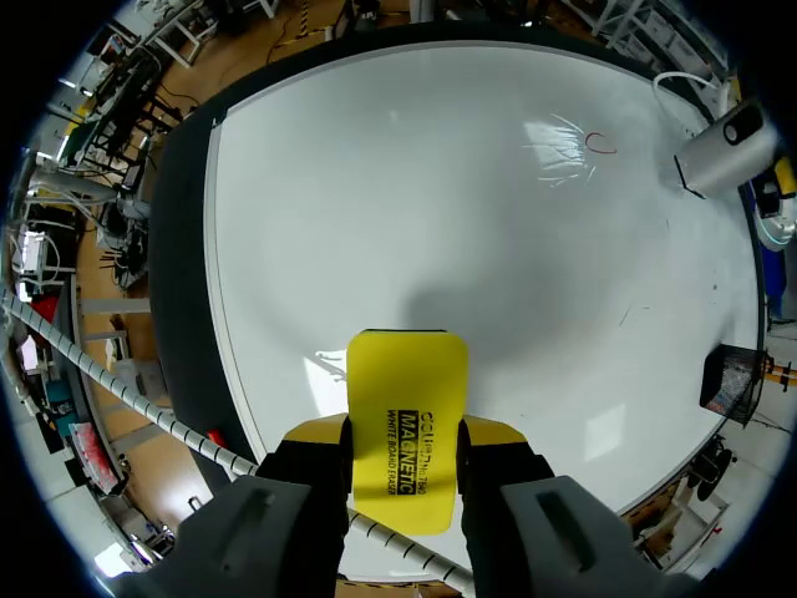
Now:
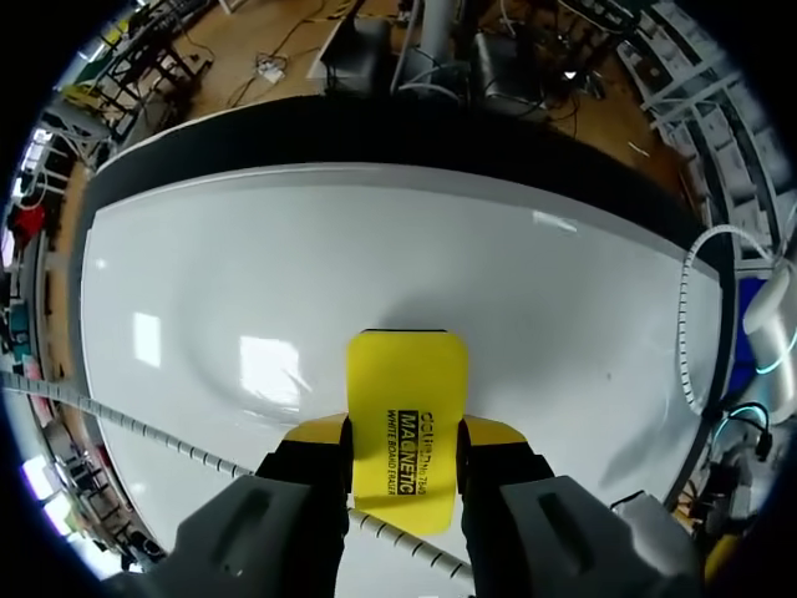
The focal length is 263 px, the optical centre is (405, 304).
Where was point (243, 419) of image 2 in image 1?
[543, 152]
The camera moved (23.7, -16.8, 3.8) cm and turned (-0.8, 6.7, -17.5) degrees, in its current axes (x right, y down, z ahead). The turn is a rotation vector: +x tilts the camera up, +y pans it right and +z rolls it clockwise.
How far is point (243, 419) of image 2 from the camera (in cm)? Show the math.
Match in image 1: (543, 152)
Lens distortion: too large to triangulate
Depth by eye ≈ 14.2 cm
